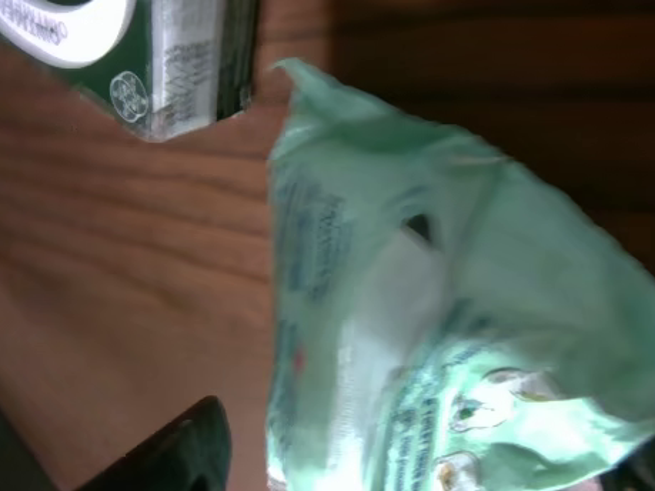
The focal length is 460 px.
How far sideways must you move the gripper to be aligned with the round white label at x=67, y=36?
Left: 55 millimeters
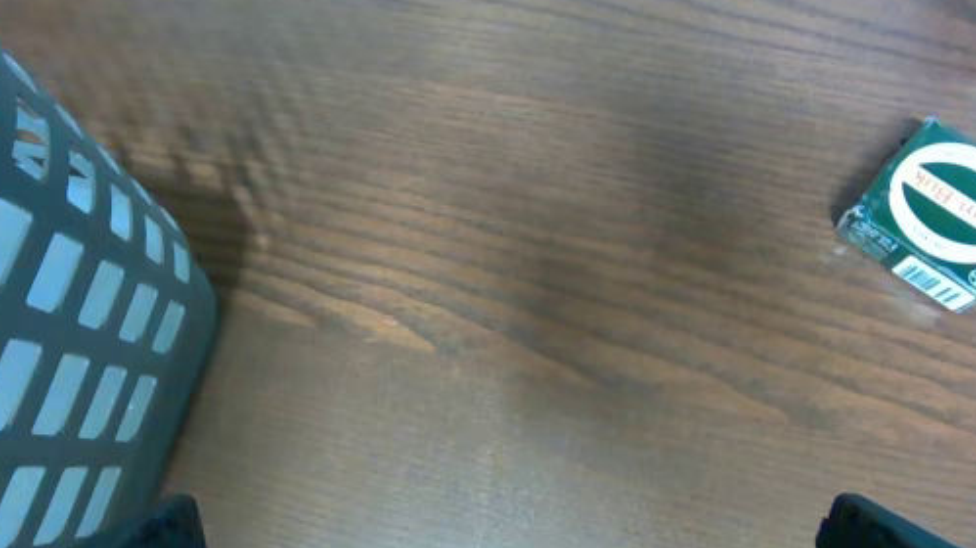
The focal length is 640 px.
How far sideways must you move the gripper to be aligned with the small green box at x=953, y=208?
Right: 194 millimeters
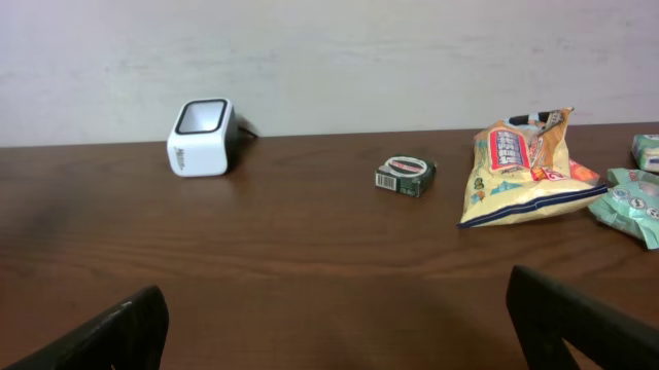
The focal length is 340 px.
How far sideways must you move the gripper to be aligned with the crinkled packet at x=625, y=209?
Right: 297 millimeters
